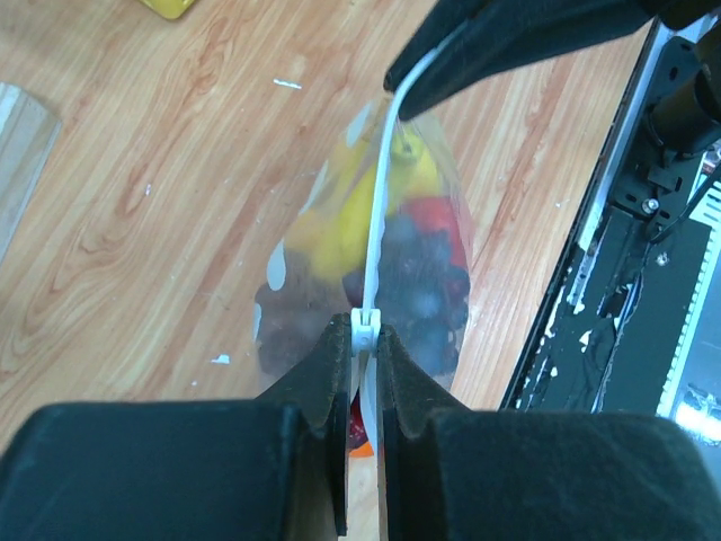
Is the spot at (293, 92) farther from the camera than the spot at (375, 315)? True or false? true
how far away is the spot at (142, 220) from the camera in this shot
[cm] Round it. Somewhere near 37 cm.
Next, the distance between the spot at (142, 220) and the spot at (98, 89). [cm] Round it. roughly 13 cm
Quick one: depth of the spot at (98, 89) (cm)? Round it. Approximately 39 cm.
